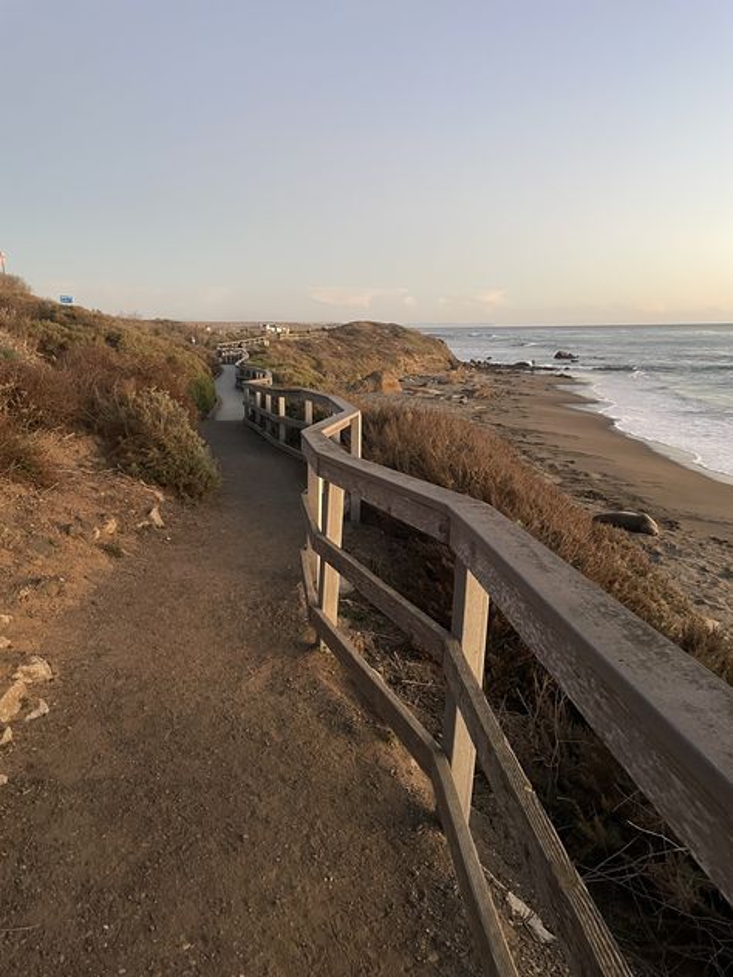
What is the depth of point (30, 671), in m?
3.54
